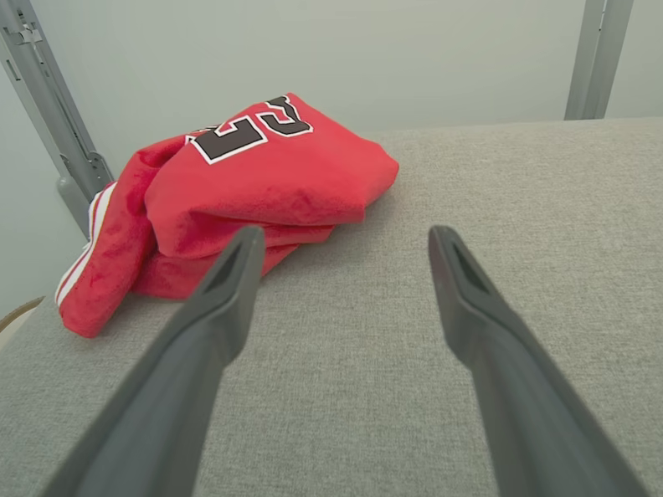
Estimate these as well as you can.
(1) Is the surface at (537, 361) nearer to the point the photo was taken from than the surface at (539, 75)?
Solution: yes
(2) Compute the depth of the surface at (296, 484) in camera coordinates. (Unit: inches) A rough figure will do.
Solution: approx. 8 inches
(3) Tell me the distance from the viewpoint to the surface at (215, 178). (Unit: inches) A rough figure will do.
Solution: approx. 10 inches
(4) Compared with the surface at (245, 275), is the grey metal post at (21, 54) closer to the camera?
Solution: no
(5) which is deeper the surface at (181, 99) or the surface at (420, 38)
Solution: the surface at (181, 99)
